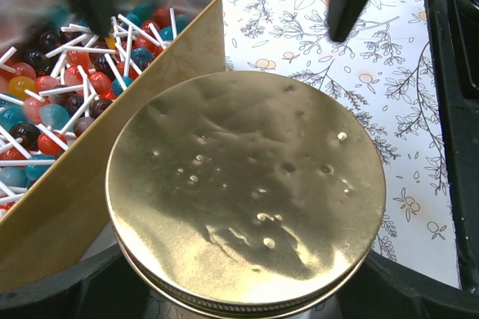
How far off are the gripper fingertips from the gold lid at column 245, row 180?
2.5 in

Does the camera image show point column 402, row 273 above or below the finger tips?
below

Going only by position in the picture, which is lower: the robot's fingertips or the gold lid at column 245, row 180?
the robot's fingertips

